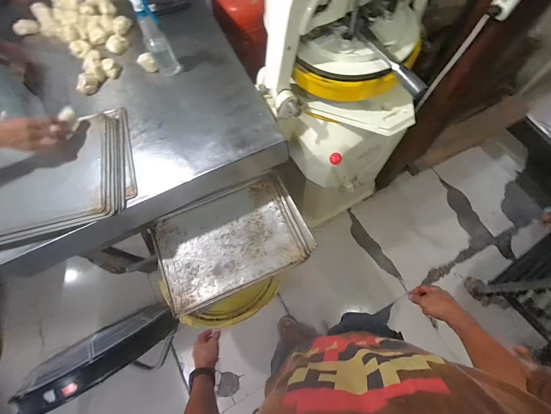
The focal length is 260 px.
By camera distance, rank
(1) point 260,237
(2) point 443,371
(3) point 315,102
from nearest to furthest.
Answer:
(2) point 443,371 → (3) point 315,102 → (1) point 260,237

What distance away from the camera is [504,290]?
1134 mm

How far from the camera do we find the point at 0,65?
884mm

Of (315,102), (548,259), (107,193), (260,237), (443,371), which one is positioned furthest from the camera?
(548,259)

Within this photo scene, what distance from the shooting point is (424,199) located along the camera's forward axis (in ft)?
4.948

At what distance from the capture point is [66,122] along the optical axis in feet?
2.285

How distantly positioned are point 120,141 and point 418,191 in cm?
150.8

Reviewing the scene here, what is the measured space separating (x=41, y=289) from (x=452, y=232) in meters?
1.855

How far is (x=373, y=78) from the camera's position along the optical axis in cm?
69.2

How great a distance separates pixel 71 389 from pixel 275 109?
3.202 ft

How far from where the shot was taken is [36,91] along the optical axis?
0.863m

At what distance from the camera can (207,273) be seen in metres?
0.802

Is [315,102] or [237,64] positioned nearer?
[315,102]

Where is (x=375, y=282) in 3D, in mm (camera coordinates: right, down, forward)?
(504, 380, 1313)

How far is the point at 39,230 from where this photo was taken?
2.209 ft

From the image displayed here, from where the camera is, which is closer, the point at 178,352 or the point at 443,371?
the point at 443,371

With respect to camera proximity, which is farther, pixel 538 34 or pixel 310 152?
pixel 538 34

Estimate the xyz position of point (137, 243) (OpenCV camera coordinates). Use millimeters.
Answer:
(-730, 192, 1381)

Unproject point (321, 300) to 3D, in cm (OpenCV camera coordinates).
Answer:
(22.6, 46.2, 128.6)

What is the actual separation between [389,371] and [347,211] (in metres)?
1.225

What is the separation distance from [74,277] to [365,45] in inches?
67.30

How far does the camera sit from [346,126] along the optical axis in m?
0.823

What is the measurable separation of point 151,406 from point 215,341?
0.782 meters
